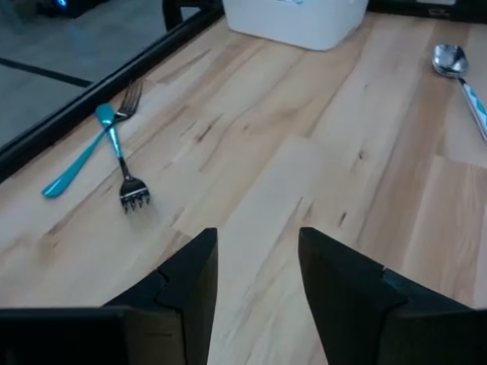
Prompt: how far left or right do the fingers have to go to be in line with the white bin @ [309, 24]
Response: 9.3 cm right.

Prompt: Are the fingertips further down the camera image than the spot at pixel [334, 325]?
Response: No.

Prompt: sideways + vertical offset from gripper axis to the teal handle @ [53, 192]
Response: 17.8 cm left and 5.6 cm down.

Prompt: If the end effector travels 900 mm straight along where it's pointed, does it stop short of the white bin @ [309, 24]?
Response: No.

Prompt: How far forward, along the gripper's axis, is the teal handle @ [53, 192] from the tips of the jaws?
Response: About 19.3 cm.

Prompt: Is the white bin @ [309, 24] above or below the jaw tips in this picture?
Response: Above.

